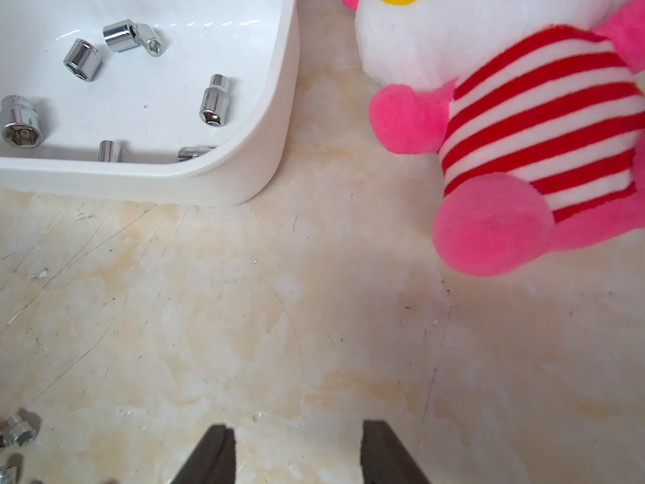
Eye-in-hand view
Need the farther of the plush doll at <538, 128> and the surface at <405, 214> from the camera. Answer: The surface at <405, 214>.
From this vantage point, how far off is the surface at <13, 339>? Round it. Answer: Around 20cm.
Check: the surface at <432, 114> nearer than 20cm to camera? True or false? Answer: True.
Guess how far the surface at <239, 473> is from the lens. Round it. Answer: Around 17cm.
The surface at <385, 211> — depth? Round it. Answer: Around 21cm.
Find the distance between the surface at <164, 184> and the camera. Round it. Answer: Around 17cm.
